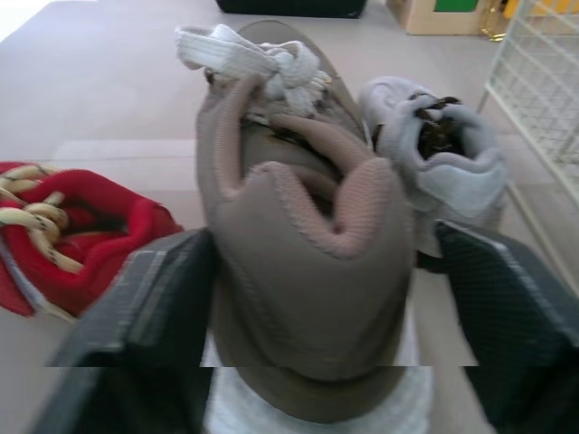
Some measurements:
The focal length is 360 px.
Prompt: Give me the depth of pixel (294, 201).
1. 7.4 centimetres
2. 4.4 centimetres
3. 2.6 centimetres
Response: 1. 7.4 centimetres

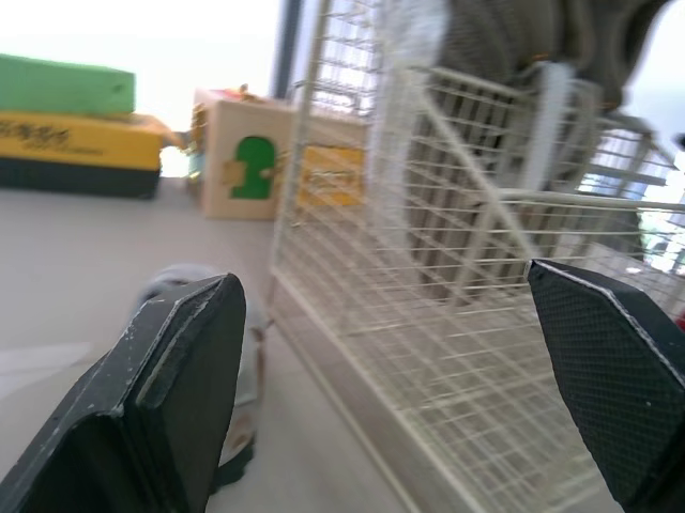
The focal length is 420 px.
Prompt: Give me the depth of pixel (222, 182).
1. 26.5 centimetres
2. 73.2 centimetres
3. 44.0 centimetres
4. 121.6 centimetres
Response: 3. 44.0 centimetres

